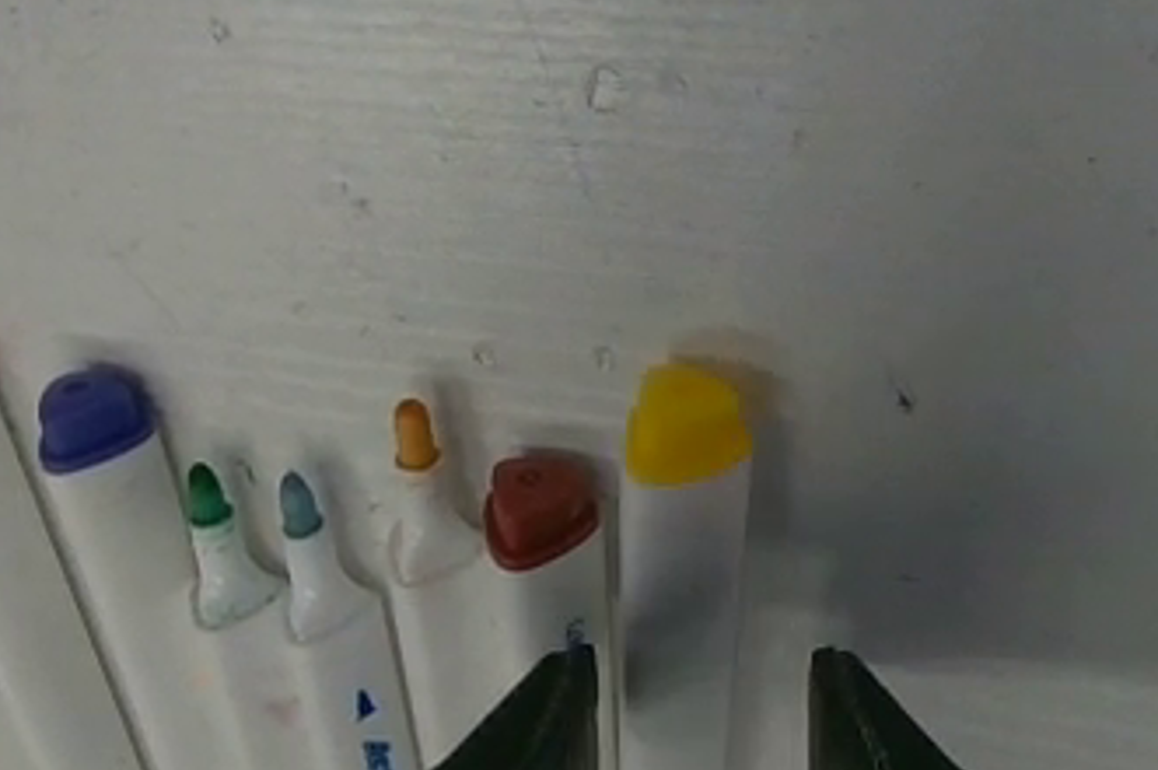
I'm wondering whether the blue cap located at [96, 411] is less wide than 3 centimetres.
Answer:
yep
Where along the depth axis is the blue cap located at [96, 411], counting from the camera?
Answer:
15.5 centimetres
